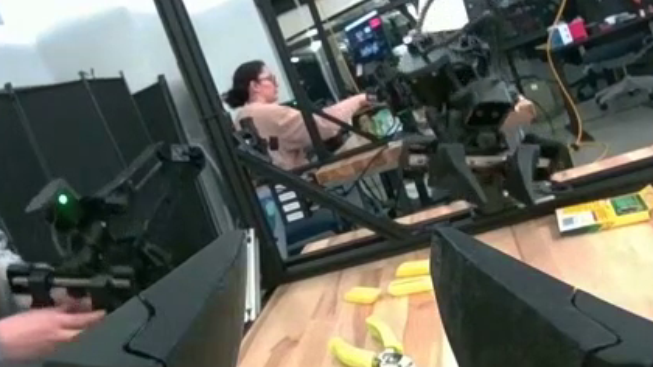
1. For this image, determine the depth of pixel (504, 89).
0.573 m
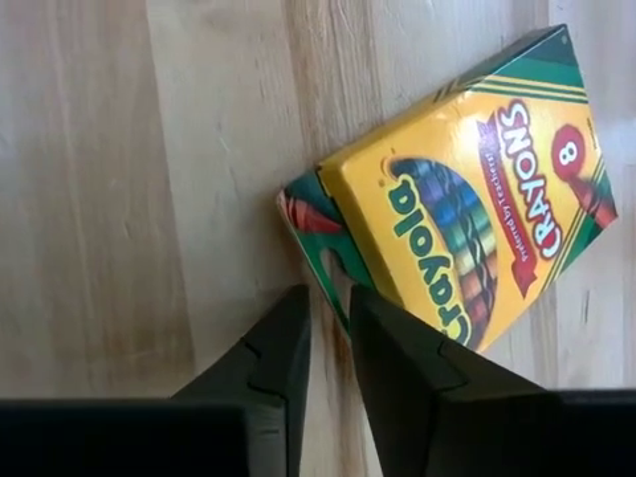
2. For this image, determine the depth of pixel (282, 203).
0.101 m
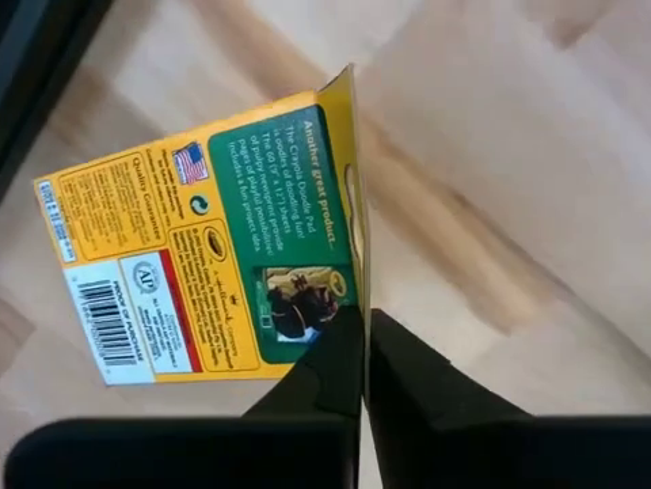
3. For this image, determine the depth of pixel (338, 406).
0.061 m
